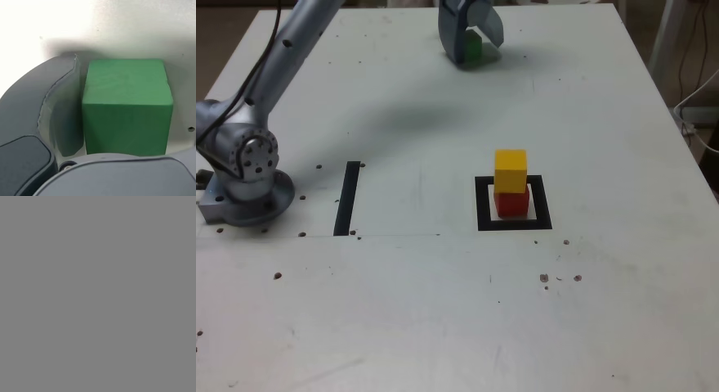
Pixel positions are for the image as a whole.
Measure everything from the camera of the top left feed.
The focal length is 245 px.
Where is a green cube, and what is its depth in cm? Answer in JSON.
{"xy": [127, 104], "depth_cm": 10.2}
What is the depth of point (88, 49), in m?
0.136
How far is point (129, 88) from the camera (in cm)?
11.0
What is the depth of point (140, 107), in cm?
10.1
